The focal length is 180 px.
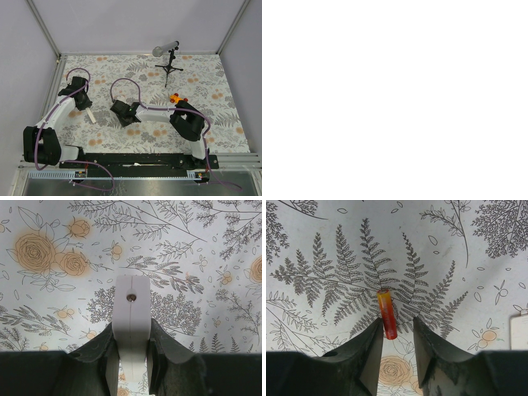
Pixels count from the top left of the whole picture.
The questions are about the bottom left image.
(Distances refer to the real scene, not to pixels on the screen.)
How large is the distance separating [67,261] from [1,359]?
18.1 centimetres

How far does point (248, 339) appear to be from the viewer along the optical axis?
266mm

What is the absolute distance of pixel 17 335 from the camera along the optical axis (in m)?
0.233

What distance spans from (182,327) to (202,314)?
0.033 m

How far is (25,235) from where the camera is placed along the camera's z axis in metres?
0.187

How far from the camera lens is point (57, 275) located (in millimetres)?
206

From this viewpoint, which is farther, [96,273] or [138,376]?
[96,273]

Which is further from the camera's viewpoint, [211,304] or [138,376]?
[211,304]

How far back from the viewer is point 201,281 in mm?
222

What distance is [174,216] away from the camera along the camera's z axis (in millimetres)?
190

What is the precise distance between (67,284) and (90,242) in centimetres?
5.8

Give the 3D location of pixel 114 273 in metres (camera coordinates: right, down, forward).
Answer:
(-0.019, -0.029, 0.210)

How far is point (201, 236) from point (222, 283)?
6.9 cm

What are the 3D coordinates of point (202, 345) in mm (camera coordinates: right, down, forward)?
(110, 74, 263)

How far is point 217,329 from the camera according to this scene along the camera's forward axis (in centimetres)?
25.3

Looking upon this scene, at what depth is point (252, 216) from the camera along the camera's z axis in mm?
194

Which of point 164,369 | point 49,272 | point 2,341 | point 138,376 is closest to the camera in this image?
point 164,369
